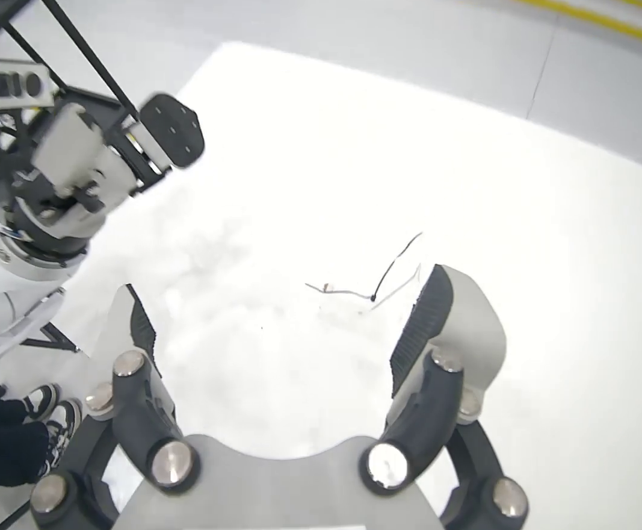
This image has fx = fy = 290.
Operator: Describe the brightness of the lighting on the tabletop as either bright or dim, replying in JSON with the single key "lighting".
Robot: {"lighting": "bright"}
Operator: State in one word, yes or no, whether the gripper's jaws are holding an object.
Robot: No
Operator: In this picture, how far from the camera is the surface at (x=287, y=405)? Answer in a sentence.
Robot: Relative to the camera, the surface at (x=287, y=405) sits at a depth of 12.7 inches.
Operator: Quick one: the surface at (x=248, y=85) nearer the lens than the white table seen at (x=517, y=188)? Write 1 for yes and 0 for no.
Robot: 0
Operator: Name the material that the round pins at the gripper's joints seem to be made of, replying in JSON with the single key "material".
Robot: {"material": "metal"}
